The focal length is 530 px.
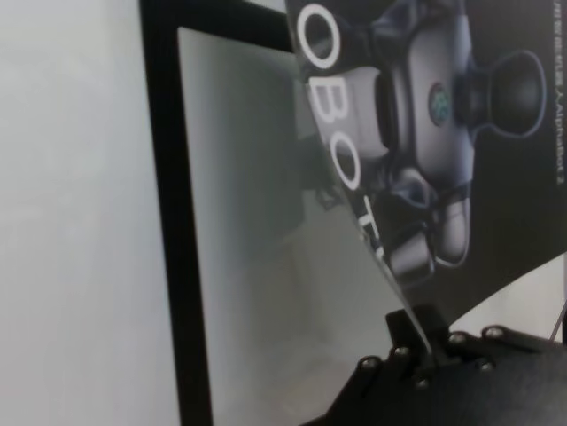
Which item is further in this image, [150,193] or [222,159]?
[222,159]

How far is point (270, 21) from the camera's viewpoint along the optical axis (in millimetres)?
212

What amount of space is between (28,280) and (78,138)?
4.0cm

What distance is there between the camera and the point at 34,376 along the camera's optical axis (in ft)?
0.452

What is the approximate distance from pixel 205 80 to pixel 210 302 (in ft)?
0.253

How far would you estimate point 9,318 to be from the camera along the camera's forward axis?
0.432 ft

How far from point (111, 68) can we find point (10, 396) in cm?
9.0

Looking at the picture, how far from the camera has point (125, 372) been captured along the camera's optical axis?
0.160 m

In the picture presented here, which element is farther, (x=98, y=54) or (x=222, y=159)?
(x=222, y=159)

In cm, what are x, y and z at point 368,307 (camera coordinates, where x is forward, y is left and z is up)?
(29.4, -4.3, -4.7)

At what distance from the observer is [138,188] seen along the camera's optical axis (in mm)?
162

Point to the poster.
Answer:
(461, 134)

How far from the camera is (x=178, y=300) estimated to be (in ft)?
0.579

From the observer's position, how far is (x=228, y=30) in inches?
7.55

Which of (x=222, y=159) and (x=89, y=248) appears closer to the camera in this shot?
(x=89, y=248)

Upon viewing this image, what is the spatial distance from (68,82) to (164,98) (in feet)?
0.107

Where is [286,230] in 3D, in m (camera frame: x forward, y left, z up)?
(0.227, 0.001, -0.003)

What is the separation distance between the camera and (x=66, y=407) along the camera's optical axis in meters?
0.145
